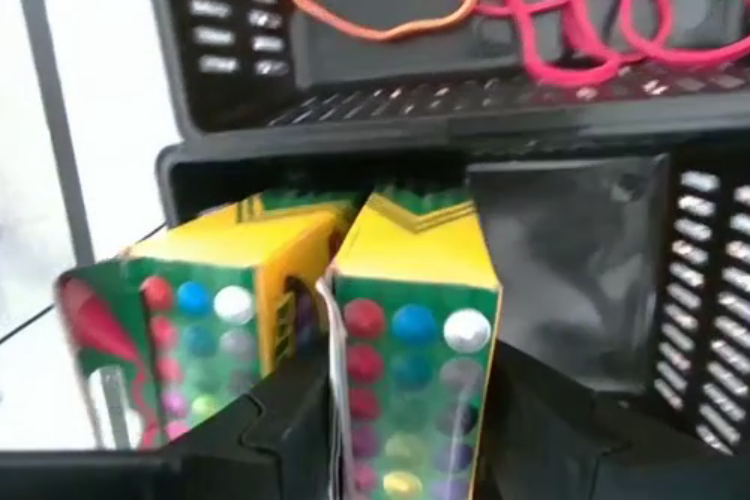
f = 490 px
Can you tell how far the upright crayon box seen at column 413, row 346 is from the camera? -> 8.1 centimetres
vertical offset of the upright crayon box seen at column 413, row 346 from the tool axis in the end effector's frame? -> up: 1.6 centimetres
